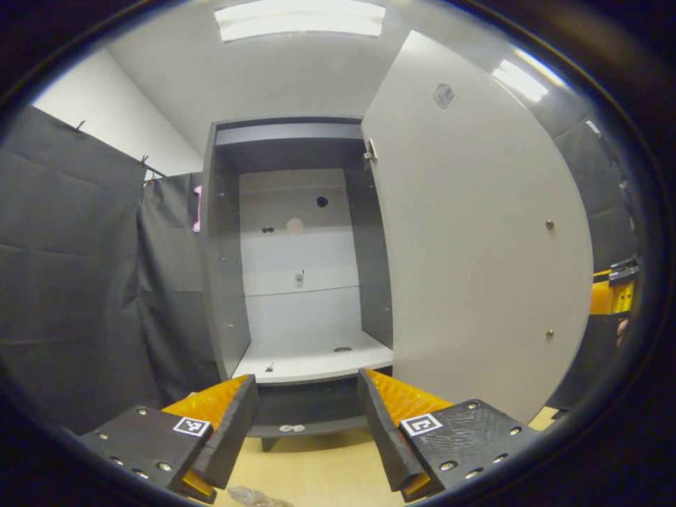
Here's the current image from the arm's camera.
please estimate depth for the dark cabinet located at [222, 281]
Give it in centimeters. Answer in JSON. -> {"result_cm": 41.5}
does the white shelf located at [308, 362] sit closer to the lens than pixel [343, 185] does
Answer in JSON. -> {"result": true}
Based on this photo, what's the distance between the white shelf located at [308, 362] and the dark cabinet located at [222, 281] (centimeters)? Answer in JSON. -> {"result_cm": 28.2}
Depth to pixel [421, 270], please. Give it in centimeters. Answer in JSON. -> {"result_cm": 35.1}
Quick one: pixel [162, 124] or pixel [287, 170], which is farther out from the camera? Answer in JSON. -> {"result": "pixel [162, 124]"}
Pixel [279, 204] or pixel [429, 368]: which one is farther away from the camera? Answer in JSON. -> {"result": "pixel [279, 204]"}
How far away does pixel [232, 296] sit from the point where this was shot (centimeters)? Answer in JSON. -> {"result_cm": 47.7}
